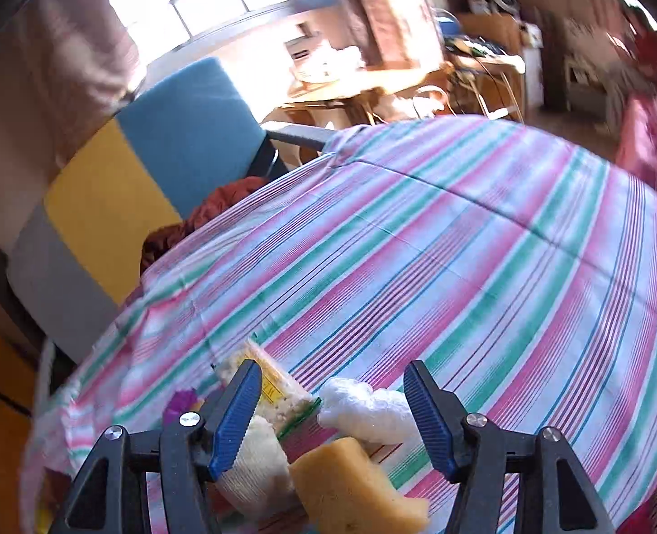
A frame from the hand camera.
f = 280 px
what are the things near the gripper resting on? they're on a surface covered with a striped cloth.
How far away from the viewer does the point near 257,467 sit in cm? Approx. 13.1 cm.
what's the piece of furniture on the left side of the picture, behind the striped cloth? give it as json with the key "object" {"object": "chair"}
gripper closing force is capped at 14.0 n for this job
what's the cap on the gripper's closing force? the closing force is capped at 14.0 n.
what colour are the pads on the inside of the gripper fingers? dark blue
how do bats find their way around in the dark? most bats use echolocation, making calls and listening for the echoes.
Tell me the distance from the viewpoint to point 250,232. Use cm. Approx. 39.5 cm.
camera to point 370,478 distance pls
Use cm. Approx. 10.9 cm.
